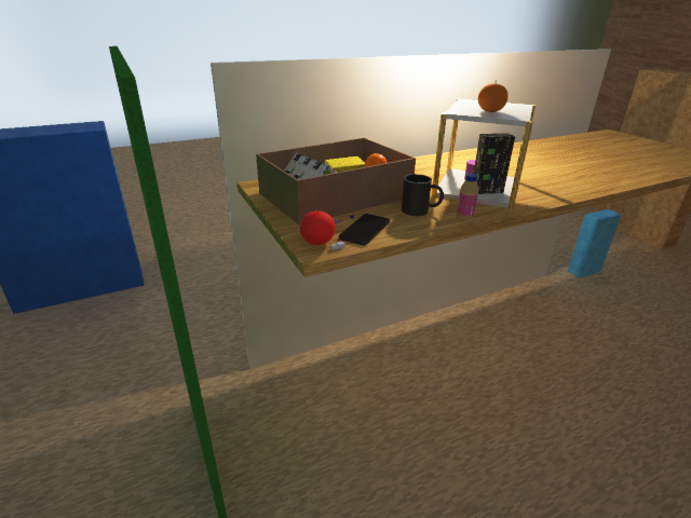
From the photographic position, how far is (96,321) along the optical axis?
2211 mm

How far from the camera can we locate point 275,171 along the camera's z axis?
1173mm

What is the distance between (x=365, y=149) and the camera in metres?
1.448

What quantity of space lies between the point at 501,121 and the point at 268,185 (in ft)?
2.150

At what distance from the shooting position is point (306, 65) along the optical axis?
144.4 centimetres

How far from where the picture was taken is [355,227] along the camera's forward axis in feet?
3.652

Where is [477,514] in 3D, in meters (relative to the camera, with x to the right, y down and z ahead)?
(0.421, 0.812, 1.396)

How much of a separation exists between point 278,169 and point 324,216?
240 millimetres

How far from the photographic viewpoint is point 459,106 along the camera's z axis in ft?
4.249

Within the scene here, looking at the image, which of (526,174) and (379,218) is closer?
(379,218)

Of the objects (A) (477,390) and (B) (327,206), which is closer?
(B) (327,206)

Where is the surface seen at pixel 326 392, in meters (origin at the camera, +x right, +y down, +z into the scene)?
(-0.079, 0.555, 1.827)

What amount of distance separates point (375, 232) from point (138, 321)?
1.633 m

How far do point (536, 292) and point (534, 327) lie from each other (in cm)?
33.5

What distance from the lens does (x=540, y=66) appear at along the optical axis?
189.0 cm

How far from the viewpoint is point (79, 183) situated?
2112mm

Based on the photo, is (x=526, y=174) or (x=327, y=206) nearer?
(x=327, y=206)
